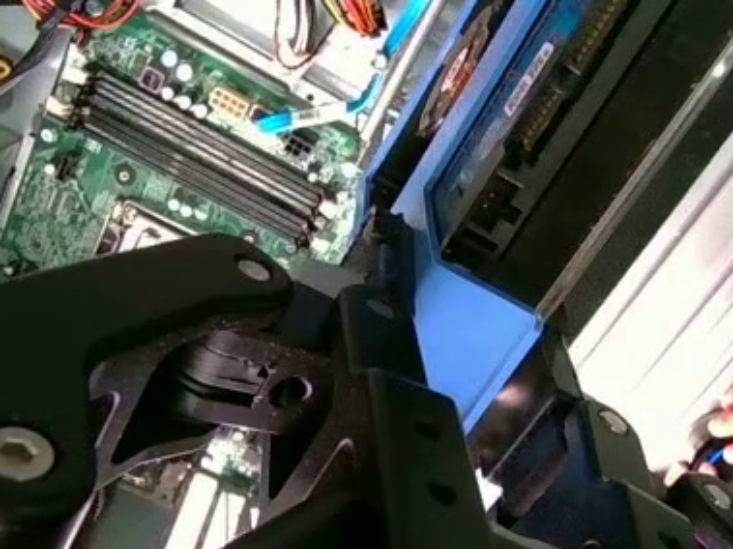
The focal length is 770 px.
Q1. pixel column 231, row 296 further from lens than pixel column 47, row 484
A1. Yes.

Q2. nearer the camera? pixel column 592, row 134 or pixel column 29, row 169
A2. pixel column 592, row 134

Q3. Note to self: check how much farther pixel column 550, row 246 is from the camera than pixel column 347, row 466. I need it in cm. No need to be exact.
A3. 5

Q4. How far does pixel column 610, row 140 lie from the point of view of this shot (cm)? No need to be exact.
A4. 14

